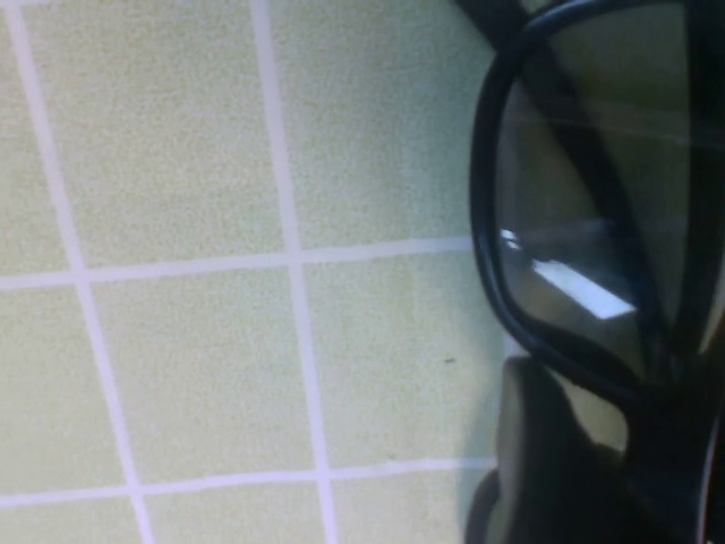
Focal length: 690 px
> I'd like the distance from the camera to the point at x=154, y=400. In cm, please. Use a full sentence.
The camera is separated from the point at x=154, y=400 by 14.1 cm.
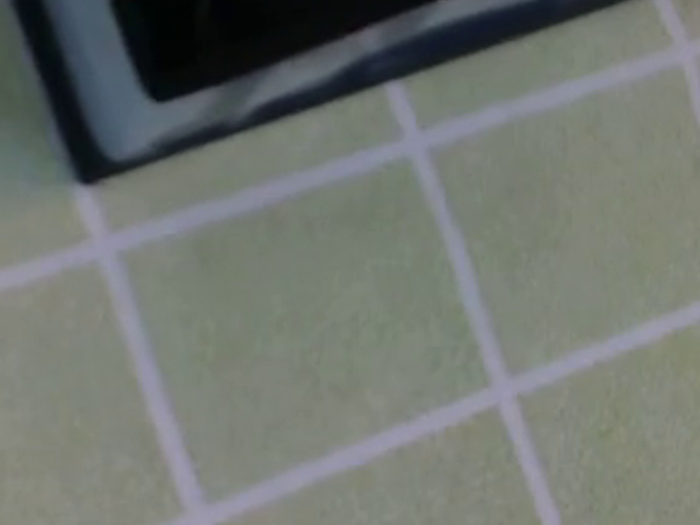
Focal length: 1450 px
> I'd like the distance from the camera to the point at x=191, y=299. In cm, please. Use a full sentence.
The camera is separated from the point at x=191, y=299 by 21.8 cm.
